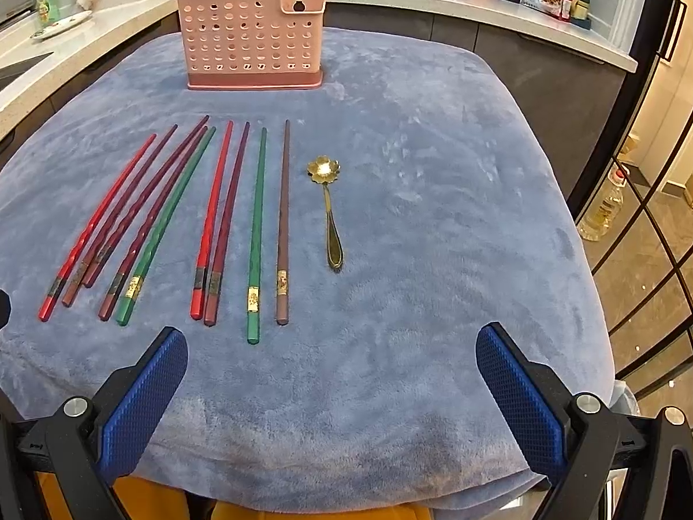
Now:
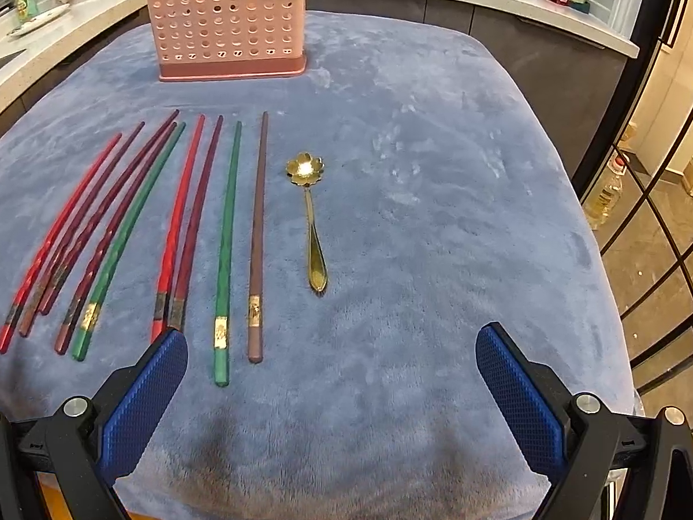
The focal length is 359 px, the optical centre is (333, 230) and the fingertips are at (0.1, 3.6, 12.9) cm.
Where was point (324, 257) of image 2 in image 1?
[341, 242]
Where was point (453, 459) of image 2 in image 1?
[449, 409]
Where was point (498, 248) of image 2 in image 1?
[488, 240]
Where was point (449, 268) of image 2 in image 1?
[446, 254]
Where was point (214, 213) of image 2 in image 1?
[245, 205]
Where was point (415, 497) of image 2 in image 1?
[416, 442]
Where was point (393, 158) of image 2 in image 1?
[400, 163]
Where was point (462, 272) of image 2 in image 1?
[457, 258]
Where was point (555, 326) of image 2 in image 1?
[540, 309]
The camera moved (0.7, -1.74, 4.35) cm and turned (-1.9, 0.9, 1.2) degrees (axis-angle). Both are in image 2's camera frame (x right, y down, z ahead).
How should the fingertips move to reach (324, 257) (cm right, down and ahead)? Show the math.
Same point in image 1: (341, 242)
Lens distortion: small
Corrected for the turn = (341, 242) rotated by (1.9, -0.9, -1.2) degrees = (335, 230)
Shift in y = 230 - 257 = -27 px
Pixels from centre = 230 - 230 = 0 px
Depth = (focal length * move down - pixels from centre * move ahead) / shift = (359 * (-1.74) - 0 * 4.35) / (-27) = (-624.66 - 0) / (-27) = -624.66 / (-27) = 23.1 cm
Right of the camera = (x - centre x) * depth / focal length = (324 - 333) * 23.1 / 359 = -0.6 cm
Down from the camera = (y - centre y) * depth / focal length = (257 - 230) * 23.1 / 359 = 1.7 cm
From the fingertips = (right, down, depth) - fingertips = (-0.6, 1.7, 23.1) - (0.1, 3.6, 12.9) = (-0.7, -1.9, 10.2) cm
Between the fingers? no
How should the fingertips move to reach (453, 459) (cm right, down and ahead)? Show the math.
Same point in image 1: (449, 409)
Lens distortion: too large to triangulate
Depth ~ 15.0 cm
Right of the camera ~ 6.2 cm
Down from the camera ~ 11.8 cm
From the fingertips = (right, down, depth) - fingertips = (6.2, 11.8, 15.0) - (0.1, 3.6, 12.9) = (6.1, 8.2, 2.1) cm
Between the fingers? no
